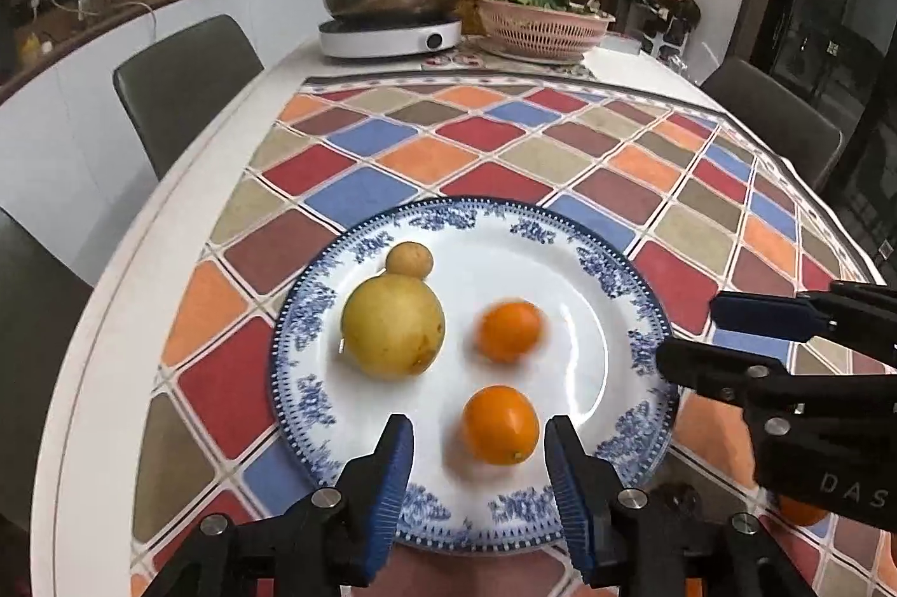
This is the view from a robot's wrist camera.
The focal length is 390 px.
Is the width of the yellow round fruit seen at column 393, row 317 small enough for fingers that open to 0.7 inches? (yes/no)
no
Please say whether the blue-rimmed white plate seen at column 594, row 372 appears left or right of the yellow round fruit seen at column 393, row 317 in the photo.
right
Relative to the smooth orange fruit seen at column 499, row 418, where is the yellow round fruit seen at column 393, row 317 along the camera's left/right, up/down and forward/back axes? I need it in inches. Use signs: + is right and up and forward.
(-1.7, 1.6, 0.4)
